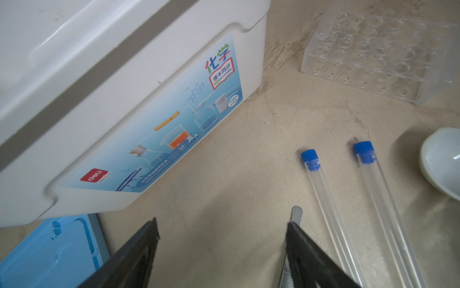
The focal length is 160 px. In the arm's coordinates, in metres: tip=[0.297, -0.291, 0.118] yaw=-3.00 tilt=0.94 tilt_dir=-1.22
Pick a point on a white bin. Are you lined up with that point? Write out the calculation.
White bin: pixel (117, 74)
Where the gripper would land if lowered straight down: (244, 227)
Error right in the image: about -0.048 m
Error up in the image: about 0.080 m
Image right, in the arm's axes = (cos(yaw), sin(yaw)) = (cos(-3.00), sin(-3.00)) = (-0.990, -0.141)
Image up, in the arm's axes = (-sin(yaw), cos(yaw)) = (0.141, -0.990)
Move = error right * image right + error up * image up = -0.048 * (-0.990, -0.141) + 0.080 * (0.141, -0.990) = (0.059, -0.072) m
New position = tip + move = (0.297, -0.291) + (0.059, -0.072) = (0.356, -0.363) m
Length of the move = sqrt(0.059^2 + (-0.072)^2) = 0.093 m
Lined up (within 0.02 m)? 0.093 >= 0.02, so no
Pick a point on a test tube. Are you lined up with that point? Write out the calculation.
Test tube: pixel (377, 187)
Where the gripper would land if lowered straight down: (244, 227)
Error right in the image: about 0.136 m
Error up in the image: about 0.032 m
Image right, in the arm's axes = (cos(yaw), sin(yaw)) = (cos(-3.00), sin(-3.00)) = (-0.990, -0.141)
Image up, in the arm's axes = (-sin(yaw), cos(yaw)) = (0.141, -0.990)
Move = error right * image right + error up * image up = 0.136 * (-0.990, -0.141) + 0.032 * (0.141, -0.990) = (-0.130, -0.051) m
New position = tip + move = (0.297, -0.291) + (-0.130, -0.051) = (0.167, -0.342) m
Length of the move = sqrt((-0.130)^2 + (-0.051)^2) = 0.140 m
Lined up (within 0.02 m)? 0.140 >= 0.02, so no
